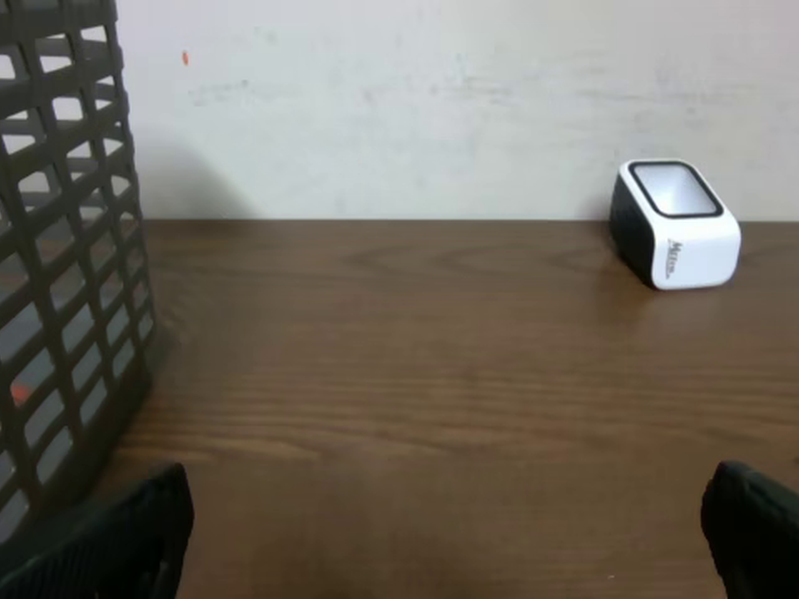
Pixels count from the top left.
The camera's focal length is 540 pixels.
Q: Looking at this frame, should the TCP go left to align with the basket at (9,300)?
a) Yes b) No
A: a
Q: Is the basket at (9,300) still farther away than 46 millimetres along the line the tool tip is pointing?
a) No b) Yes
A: b
